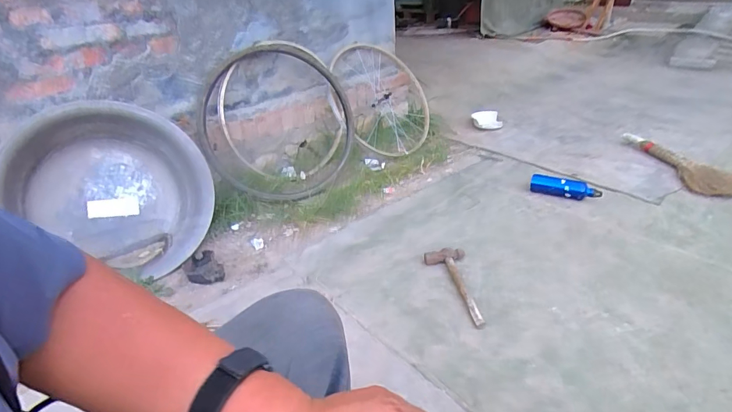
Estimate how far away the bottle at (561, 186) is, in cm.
155.9
